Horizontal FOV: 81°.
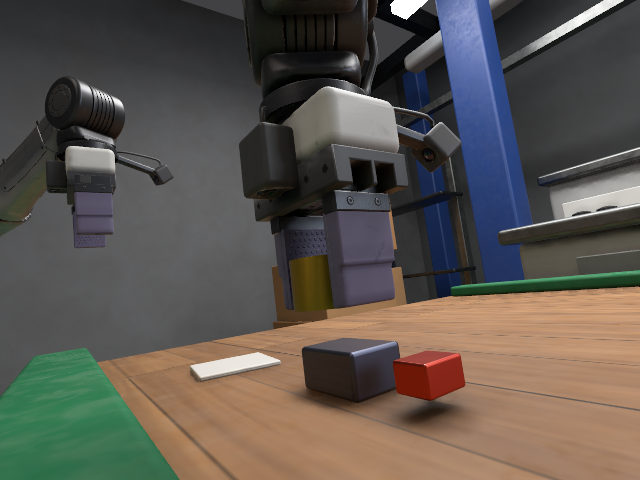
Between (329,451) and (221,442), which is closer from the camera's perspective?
(329,451)

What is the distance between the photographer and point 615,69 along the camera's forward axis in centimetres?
331.0

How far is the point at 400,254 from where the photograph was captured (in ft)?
16.095

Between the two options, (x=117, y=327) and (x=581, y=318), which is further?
(x=117, y=327)

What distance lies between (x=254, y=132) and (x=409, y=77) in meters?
4.372

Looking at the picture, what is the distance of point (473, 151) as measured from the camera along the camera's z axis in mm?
2556

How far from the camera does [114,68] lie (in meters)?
3.298

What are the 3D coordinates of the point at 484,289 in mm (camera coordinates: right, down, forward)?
(683, 205, 1545)

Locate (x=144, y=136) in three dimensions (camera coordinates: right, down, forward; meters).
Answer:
(-1.575, -0.929, 3.341)

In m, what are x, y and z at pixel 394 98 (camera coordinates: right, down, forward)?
(1.078, -2.047, 5.389)

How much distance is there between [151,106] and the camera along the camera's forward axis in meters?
3.422

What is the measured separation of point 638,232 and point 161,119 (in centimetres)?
353.4

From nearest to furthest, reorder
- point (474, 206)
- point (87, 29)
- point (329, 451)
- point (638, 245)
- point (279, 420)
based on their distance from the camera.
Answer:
point (329, 451) < point (279, 420) < point (638, 245) < point (474, 206) < point (87, 29)

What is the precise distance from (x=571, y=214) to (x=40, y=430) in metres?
2.734

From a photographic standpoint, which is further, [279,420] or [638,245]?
[638,245]

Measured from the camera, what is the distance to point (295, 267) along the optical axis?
21.4 cm

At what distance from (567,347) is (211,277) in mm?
3261

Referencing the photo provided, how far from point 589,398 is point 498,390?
72mm

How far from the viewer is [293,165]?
0.679ft

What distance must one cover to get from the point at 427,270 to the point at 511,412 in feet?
16.320

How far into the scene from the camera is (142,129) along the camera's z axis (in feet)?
10.965

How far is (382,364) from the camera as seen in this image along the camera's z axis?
0.392m

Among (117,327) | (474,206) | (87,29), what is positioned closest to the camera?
(474,206)
